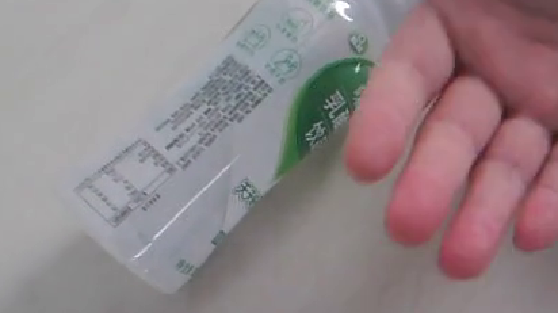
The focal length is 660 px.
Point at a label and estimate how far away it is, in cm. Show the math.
Pixel: (275, 94)
Endpoints: (108, 249), (355, 7)
Size in the image = sqrt((355 - 108)^2 + (249 - 7)^2) = 346 px
Real size: about 13.7 cm
Distance = focal length * real size / size in the image = 660 * 13.7 / 346 = 26.1 cm
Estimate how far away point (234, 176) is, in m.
0.267
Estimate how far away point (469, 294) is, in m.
0.319
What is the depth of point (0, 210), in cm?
30.4
